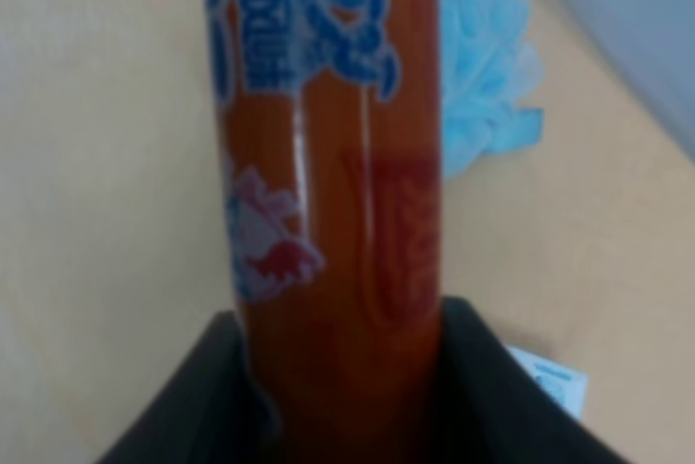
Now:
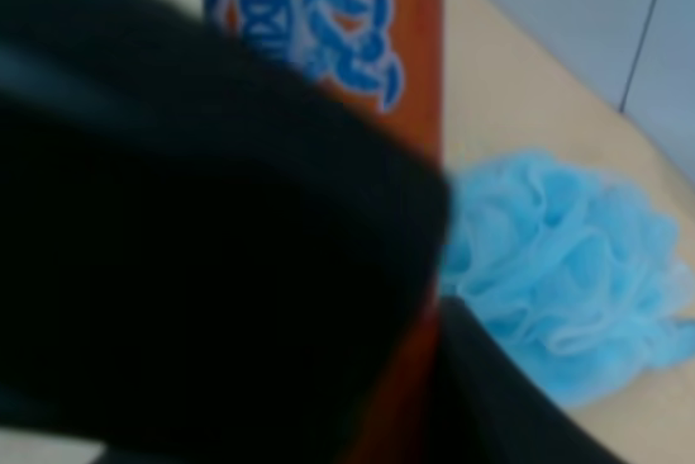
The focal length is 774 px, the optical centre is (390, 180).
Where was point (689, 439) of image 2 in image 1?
[522, 223]
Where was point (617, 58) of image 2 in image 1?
out of view
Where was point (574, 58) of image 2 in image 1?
out of view
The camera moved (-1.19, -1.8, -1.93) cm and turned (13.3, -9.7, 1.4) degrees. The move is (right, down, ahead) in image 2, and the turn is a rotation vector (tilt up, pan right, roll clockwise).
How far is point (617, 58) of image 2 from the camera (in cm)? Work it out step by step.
In image 1: out of view, so can't triangulate
Depth by eye ≈ 53.7 cm
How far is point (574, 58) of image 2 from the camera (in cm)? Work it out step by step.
In image 1: out of view, so can't triangulate
Depth by eye ≈ 57.0 cm
